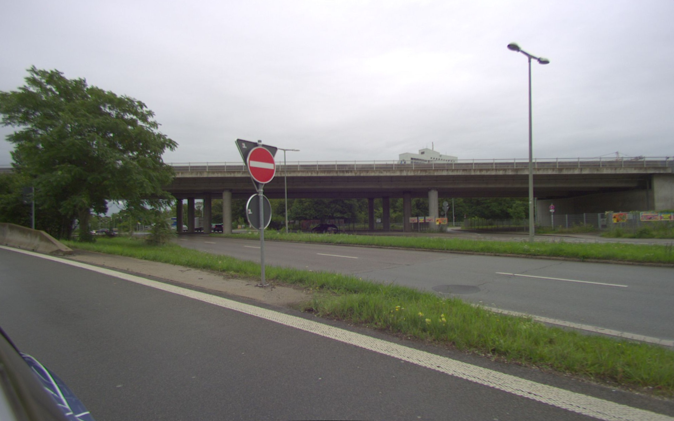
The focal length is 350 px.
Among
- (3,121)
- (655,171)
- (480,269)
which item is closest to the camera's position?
(480,269)

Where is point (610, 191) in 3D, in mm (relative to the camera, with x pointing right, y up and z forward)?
(39946, 2490, 50201)

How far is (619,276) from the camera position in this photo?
844cm

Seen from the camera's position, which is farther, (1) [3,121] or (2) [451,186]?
(2) [451,186]

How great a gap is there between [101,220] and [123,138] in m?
10.9

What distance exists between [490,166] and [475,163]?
178 cm

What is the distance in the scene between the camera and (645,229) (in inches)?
1183

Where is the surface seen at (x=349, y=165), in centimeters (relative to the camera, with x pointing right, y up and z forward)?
(222, 518, 4270)

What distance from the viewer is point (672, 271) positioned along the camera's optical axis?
8.90 metres

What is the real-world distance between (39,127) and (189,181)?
25.0m

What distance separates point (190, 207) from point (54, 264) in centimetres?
5512

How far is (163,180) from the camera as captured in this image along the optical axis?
21792 mm

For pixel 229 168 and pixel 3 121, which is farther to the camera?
pixel 229 168

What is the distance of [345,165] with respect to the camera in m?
43.3

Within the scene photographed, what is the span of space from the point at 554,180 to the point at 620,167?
6288 millimetres

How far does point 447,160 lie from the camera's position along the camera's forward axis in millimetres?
41090

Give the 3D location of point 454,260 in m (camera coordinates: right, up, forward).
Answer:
(4.47, -1.81, 12.80)

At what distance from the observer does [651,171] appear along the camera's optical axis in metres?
38.5

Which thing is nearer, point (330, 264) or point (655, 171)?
point (330, 264)

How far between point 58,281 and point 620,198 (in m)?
57.3

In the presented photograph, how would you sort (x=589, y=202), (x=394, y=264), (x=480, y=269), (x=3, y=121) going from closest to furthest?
(x=480, y=269), (x=394, y=264), (x=3, y=121), (x=589, y=202)

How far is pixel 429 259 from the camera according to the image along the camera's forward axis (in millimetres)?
13453

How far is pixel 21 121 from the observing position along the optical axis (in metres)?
21.0
